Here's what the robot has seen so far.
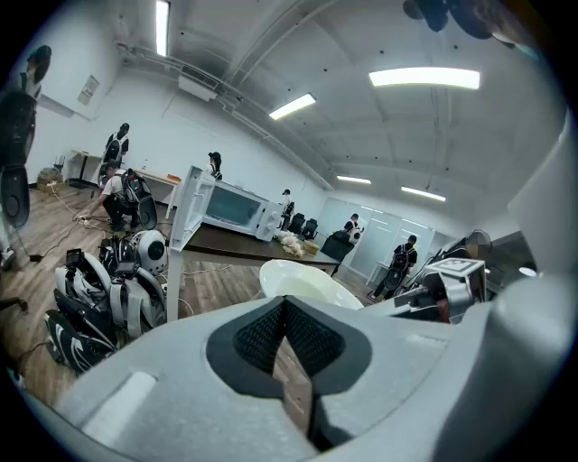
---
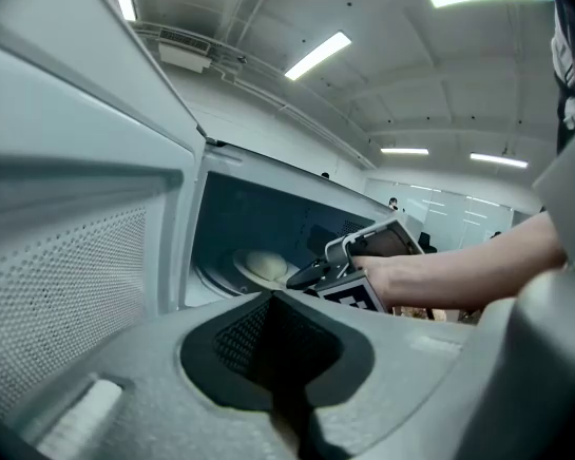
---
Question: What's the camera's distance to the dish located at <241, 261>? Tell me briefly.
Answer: Depth: 30 cm.

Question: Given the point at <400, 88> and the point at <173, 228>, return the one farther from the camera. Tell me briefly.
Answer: Looks like the point at <400, 88>.

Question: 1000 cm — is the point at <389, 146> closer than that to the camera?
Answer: Yep

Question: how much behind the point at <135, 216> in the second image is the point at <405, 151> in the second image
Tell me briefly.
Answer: Approximately 329 cm.

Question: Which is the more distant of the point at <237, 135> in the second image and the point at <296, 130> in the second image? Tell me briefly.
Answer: The point at <296, 130> in the second image, I'd say.

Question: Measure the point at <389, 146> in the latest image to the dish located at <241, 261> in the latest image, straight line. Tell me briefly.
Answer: Best guess: 561 cm.

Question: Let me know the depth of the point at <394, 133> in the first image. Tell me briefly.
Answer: 245 cm, roughly.

